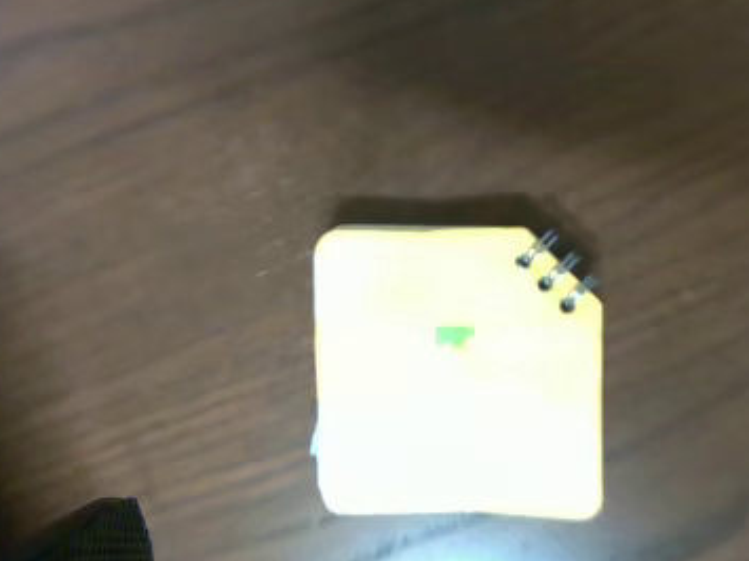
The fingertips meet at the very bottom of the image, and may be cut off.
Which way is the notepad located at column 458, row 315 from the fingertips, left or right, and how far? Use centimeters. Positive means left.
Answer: 0.3
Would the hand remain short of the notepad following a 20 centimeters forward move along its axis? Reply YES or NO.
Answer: NO
